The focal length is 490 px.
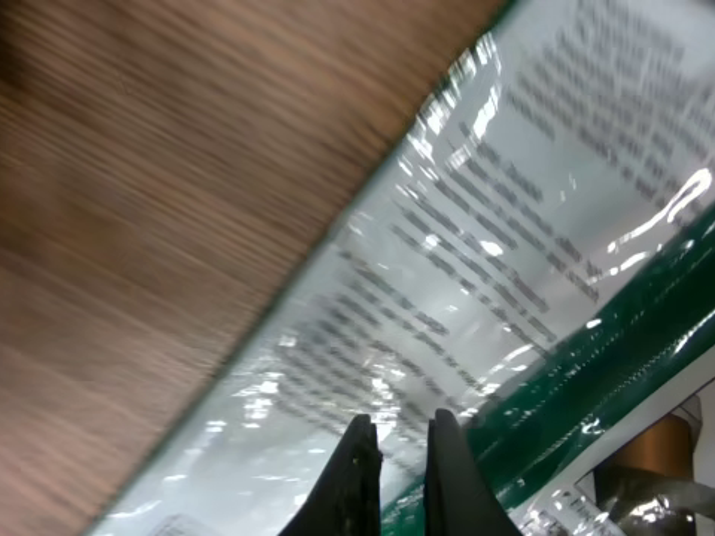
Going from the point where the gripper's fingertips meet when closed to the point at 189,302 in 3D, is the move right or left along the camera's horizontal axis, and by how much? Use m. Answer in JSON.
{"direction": "left", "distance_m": 0.051}

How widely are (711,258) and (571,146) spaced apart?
3.3 cm

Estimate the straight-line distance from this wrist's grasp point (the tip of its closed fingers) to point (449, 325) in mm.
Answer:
25

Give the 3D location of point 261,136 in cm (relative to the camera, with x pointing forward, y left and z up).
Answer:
(11.5, 2.2, 3.1)

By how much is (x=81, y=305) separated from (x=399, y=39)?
0.353ft

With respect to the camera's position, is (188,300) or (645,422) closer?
(645,422)

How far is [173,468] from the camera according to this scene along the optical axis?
5.13 inches

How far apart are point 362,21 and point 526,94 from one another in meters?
0.041

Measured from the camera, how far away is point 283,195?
0.384ft

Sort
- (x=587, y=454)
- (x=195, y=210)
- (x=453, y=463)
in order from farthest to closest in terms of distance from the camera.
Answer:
(x=195, y=210) > (x=587, y=454) > (x=453, y=463)

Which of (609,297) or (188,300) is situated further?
(188,300)

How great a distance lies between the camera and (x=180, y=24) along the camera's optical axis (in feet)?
0.374

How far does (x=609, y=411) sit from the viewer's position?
0.094 metres

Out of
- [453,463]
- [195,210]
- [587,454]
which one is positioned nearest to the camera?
[453,463]

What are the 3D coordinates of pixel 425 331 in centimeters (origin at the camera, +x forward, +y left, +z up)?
(10.0, -1.4, -1.3)

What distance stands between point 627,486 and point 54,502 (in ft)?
0.532

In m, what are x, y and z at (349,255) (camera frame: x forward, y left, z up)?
(0.100, 0.001, 0.003)

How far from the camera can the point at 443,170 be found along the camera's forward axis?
0.093 m

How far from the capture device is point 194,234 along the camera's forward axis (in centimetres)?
12.4

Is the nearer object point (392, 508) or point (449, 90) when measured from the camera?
point (449, 90)

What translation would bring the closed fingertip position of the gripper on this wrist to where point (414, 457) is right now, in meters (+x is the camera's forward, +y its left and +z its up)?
(0.013, -0.005, -0.009)

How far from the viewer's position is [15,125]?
129mm

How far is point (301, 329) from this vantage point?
0.106 meters

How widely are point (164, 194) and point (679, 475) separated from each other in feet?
0.432

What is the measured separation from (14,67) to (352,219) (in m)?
0.095

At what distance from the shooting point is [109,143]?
12.4 centimetres

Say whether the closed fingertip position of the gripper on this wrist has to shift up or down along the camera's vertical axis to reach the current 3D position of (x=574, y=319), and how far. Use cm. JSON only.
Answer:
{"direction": "up", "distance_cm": 2.4}
